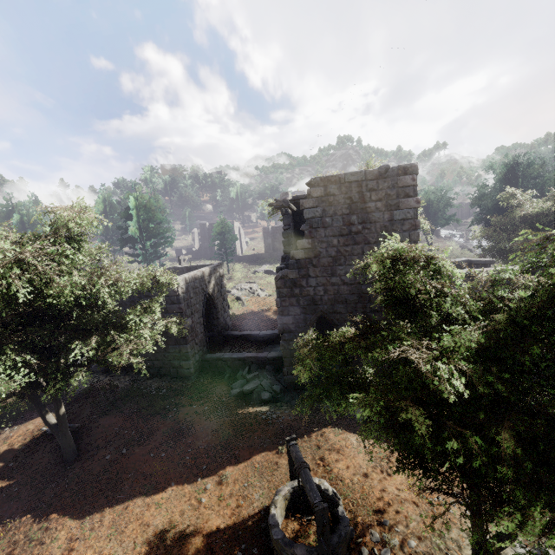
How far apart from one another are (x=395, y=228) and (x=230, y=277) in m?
26.9

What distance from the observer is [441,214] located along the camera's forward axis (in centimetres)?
4028

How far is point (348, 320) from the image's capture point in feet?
39.7

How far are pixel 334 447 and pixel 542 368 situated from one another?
282 inches

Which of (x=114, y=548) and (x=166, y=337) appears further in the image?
(x=166, y=337)

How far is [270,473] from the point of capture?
865cm

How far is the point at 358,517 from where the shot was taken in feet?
23.7

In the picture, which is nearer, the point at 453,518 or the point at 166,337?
the point at 453,518

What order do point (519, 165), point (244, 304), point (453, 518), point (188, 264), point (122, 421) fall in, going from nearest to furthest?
point (453, 518)
point (122, 421)
point (244, 304)
point (519, 165)
point (188, 264)

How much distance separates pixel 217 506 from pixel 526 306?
8.93 metres

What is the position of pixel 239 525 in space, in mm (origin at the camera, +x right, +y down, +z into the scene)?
(-1011, 6632, 7434)

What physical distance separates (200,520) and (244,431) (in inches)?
123

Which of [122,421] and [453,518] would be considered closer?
[453,518]

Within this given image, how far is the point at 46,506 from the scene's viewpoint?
7949 mm

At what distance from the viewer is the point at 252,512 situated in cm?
768

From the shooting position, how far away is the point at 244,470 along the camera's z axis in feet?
29.0

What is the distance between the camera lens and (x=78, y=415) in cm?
1145

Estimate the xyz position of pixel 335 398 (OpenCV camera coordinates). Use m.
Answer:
(1.25, 2.63, 6.04)

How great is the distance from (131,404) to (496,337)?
43.1ft

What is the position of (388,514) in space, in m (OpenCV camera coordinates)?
(2.87, 6.16, 7.21)

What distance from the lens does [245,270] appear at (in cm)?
3972

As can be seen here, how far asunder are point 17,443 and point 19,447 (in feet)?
1.08

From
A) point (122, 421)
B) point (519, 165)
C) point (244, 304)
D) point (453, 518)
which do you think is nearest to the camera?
point (453, 518)
